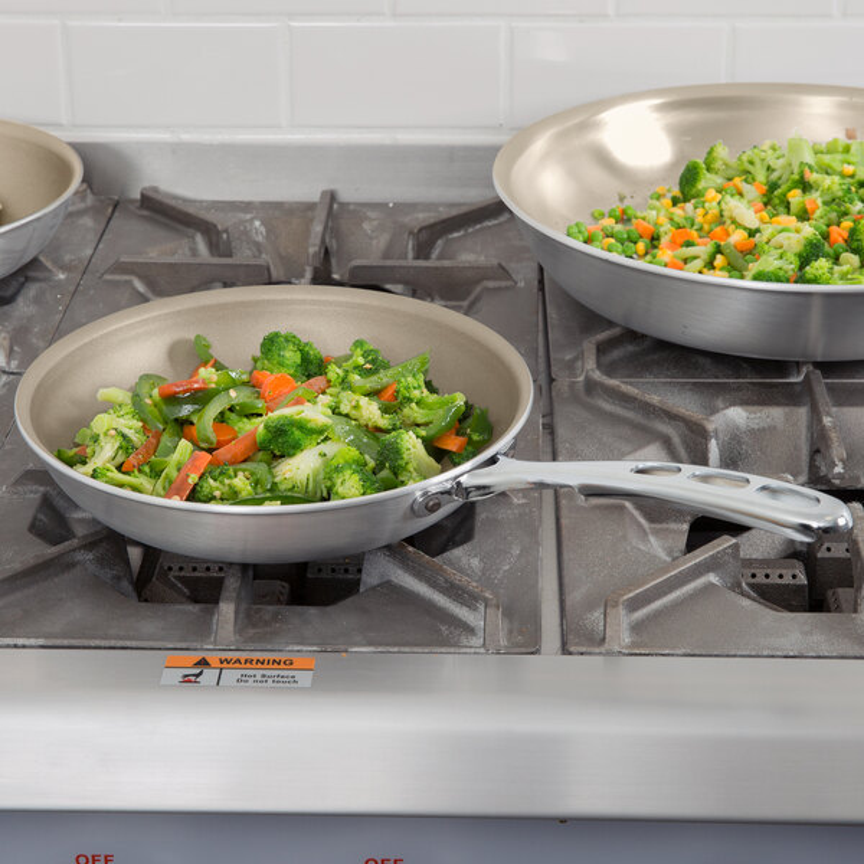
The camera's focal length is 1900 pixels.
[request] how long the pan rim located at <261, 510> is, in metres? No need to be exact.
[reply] I'd guess 0.25 m.
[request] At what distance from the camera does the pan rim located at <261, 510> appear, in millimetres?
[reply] 862 mm or so.
